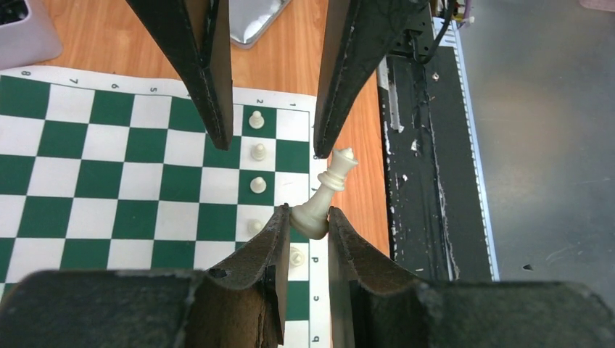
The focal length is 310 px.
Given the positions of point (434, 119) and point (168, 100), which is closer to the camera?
point (168, 100)

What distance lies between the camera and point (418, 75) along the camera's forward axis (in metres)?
0.41

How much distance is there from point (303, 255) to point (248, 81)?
0.664 ft

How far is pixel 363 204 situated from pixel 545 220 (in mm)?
245

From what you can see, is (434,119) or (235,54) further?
(434,119)

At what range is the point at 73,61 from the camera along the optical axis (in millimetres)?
319

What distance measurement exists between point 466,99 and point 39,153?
0.49m

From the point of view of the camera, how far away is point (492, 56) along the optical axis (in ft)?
1.48

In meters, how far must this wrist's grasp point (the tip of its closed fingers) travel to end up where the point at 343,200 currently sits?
0.20

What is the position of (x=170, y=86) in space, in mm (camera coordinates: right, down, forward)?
(-152, -96, 332)

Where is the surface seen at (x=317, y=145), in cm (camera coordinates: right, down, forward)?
(0.2, -1.3, 13.1)

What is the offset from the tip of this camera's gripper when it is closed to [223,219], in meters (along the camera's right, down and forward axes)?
(-0.087, 0.024, 0.161)

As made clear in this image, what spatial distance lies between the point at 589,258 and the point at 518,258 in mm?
110

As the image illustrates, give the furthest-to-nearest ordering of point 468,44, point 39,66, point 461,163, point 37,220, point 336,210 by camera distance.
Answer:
point 468,44 > point 461,163 > point 39,66 > point 37,220 > point 336,210

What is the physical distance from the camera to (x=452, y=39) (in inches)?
17.40

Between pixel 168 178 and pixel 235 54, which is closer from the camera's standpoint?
pixel 168 178

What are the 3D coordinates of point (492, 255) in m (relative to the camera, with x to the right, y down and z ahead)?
(0.210, 0.092, 0.365)

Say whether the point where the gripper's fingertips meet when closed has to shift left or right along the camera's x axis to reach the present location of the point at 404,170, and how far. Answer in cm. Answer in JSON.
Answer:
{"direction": "right", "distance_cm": 11.0}

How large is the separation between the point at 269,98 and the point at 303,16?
0.423 feet

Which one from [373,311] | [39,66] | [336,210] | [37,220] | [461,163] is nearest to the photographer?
[373,311]

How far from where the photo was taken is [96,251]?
27.9 cm

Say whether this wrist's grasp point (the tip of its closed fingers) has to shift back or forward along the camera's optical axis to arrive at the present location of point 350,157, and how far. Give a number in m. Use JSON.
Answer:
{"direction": "back", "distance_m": 0.019}

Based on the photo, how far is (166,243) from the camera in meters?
0.29

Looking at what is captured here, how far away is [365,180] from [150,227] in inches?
8.91

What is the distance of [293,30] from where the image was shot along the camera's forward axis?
0.39m

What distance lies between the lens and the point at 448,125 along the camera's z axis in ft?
1.31

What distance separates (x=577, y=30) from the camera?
0.51 m
